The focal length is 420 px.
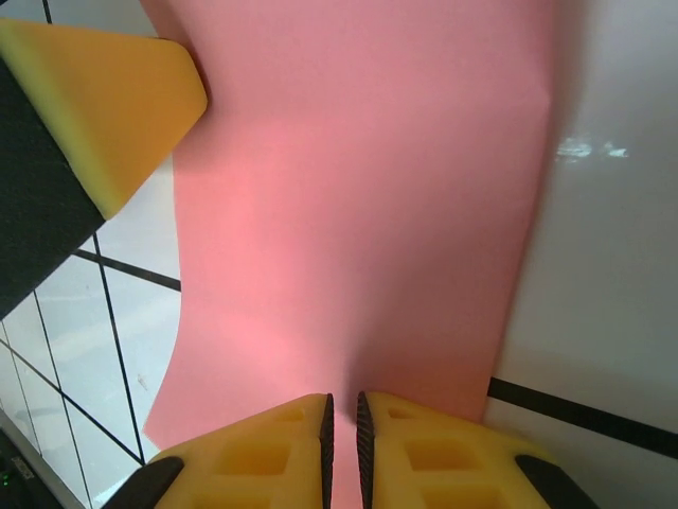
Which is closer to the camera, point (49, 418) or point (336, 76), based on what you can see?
point (336, 76)

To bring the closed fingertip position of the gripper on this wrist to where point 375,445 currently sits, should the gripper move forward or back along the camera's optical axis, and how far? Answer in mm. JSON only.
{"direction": "back", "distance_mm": 25}

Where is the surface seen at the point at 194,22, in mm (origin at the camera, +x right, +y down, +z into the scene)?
(-33, -54, 95)

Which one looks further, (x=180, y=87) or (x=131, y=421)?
(x=131, y=421)

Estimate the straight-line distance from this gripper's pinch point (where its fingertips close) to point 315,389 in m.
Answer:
0.013

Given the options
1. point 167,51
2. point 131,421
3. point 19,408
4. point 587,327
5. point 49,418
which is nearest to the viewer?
point 587,327

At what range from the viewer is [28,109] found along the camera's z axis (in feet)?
0.218

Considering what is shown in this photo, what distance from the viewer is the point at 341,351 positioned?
0.093 metres

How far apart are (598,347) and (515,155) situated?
3.1 cm

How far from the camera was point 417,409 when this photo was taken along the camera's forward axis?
3.11 inches

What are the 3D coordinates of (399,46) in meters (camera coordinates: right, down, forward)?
(0.010, -0.035, 0.068)

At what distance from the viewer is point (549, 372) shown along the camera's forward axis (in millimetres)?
66

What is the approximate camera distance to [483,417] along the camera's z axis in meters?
0.075

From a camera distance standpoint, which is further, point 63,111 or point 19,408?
point 19,408

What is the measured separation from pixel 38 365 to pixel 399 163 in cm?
29.9

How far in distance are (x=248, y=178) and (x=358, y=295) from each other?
0.039 m

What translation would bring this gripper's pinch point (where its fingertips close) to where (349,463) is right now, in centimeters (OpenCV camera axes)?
(0.0, 1.6, 0.9)

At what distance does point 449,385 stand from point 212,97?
83 mm

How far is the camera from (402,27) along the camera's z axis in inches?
2.62

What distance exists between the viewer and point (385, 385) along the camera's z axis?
8.9 cm

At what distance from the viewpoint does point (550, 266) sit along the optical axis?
0.062m

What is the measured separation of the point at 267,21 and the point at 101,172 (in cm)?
4.3

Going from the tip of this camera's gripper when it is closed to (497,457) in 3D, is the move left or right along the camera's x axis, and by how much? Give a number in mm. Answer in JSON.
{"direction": "right", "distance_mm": 22}

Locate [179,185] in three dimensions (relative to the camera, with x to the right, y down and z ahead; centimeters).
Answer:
(-4.4, -2.1, 11.6)

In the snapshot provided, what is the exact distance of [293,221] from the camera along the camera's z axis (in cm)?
9.3

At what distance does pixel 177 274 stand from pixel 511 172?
0.340ft

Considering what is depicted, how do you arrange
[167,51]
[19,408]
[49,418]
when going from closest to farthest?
1. [167,51]
2. [49,418]
3. [19,408]
